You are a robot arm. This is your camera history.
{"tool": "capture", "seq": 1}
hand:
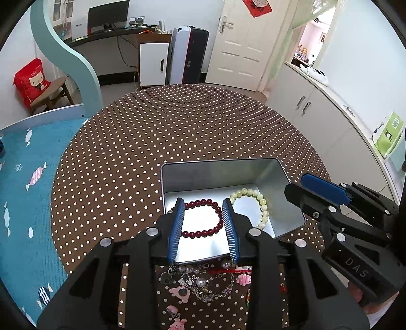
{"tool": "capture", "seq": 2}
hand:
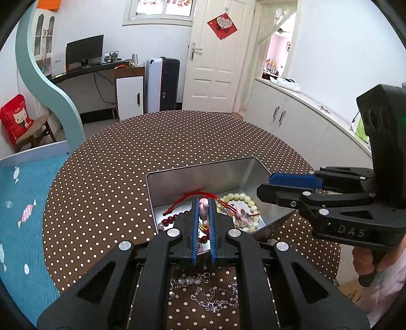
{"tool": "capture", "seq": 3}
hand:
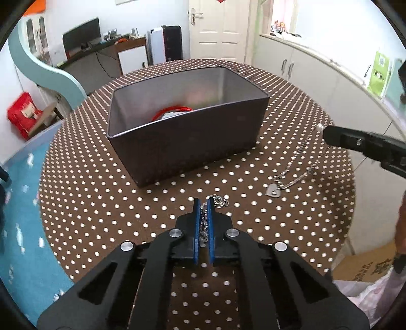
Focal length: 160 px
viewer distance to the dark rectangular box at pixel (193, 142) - 0.13 metres
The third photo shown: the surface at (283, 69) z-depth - 0.85 metres
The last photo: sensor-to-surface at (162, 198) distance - 0.13 metres
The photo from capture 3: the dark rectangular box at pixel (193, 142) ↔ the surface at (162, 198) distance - 0.06 metres
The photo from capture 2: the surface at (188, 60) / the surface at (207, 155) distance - 1.90 metres
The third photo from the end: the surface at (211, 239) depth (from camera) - 0.17 metres
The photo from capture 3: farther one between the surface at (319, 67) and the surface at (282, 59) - the surface at (282, 59)
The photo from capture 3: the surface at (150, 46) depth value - 1.20 metres
